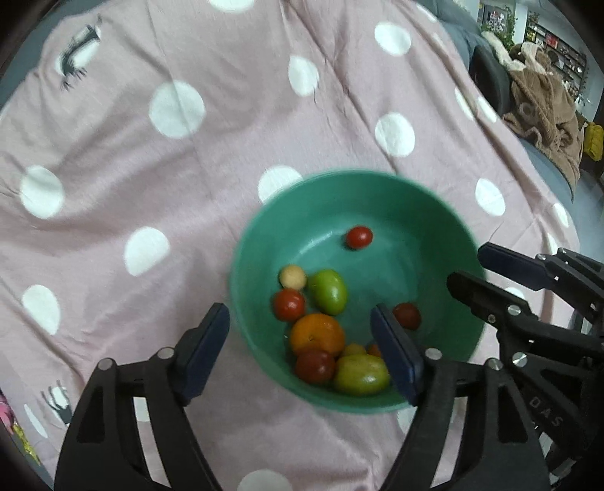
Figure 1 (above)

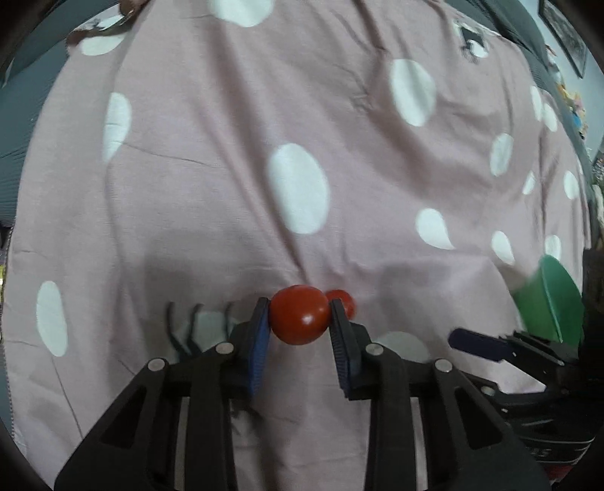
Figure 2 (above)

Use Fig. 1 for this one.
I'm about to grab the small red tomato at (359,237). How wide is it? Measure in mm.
About 34 millimeters
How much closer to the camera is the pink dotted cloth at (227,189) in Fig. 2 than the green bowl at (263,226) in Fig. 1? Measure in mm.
37 millimeters
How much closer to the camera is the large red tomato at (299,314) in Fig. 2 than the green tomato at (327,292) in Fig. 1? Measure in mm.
99 millimeters
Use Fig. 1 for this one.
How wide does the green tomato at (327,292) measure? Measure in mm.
About 34 millimeters
